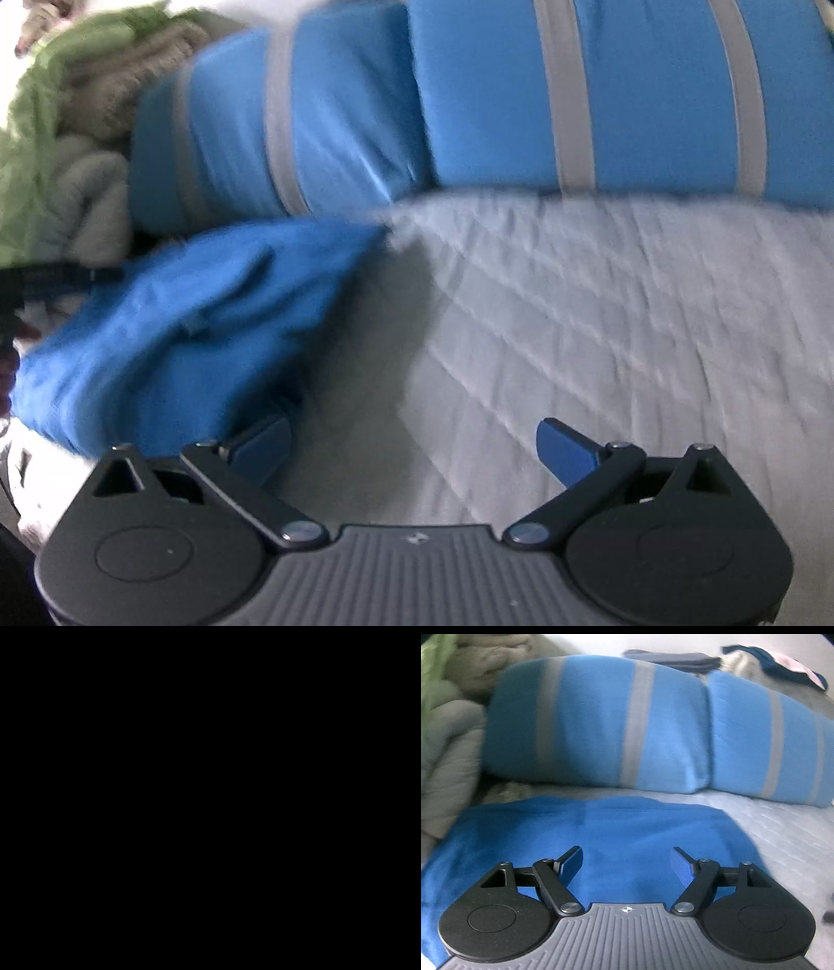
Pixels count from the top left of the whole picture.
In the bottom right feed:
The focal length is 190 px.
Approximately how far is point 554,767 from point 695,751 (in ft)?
1.036

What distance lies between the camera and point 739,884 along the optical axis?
0.071m

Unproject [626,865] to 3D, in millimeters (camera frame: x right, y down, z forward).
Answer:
(-3, 60, 204)

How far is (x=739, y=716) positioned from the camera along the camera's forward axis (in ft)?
1.239

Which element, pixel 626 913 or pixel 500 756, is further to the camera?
pixel 500 756

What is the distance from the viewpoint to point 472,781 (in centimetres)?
31.2

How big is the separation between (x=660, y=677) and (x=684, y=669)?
0.149m

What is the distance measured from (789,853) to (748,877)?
0.346 metres

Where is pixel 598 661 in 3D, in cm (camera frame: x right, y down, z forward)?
(-6.7, -32.8, 33.3)

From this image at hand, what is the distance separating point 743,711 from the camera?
0.373m

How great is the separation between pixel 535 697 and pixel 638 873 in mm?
394

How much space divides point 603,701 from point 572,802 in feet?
0.743

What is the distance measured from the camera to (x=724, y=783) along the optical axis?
44.7 cm

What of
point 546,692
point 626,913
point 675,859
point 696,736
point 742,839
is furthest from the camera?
point 696,736

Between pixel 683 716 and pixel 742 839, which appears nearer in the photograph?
pixel 742 839

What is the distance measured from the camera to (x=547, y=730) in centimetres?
35.4

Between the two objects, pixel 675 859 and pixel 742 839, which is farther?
pixel 742 839

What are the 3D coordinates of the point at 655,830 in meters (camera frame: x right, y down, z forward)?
(0.034, 0.028, 0.249)

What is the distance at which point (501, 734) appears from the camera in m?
0.333

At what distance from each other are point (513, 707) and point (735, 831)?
1.606ft

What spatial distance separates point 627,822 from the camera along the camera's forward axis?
0.819ft

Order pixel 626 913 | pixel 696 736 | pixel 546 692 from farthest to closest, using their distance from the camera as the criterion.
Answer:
1. pixel 696 736
2. pixel 546 692
3. pixel 626 913

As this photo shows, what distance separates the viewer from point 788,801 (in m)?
0.439
